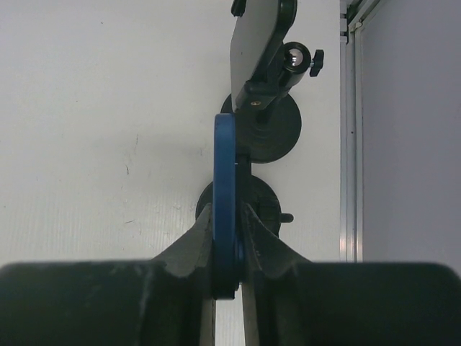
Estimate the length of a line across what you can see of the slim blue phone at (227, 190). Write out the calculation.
Physical size: about 6.9 cm
Endpoints: (227, 298), (228, 113)
Apparent size = sqrt((228 - 227)^2 + (298 - 113)^2) = 185 px
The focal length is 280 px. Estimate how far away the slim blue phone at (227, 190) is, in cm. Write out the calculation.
Distance from the camera = focal length * physical size / apparent size = 280 * 6.9 / 185 = 10.4 cm
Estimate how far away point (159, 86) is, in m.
0.392
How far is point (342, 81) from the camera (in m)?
0.430
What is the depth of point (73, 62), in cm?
38.7
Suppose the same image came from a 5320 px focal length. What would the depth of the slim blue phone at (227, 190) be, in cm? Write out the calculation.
Distance from the camera = focal length * physical size / apparent size = 5320 * 6.9 / 185 = 198.4 cm
